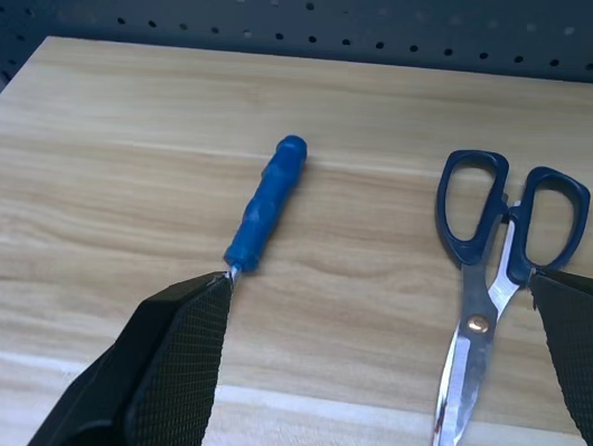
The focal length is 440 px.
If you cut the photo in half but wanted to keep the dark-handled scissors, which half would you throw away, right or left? left
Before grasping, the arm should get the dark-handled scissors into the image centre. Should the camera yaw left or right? right
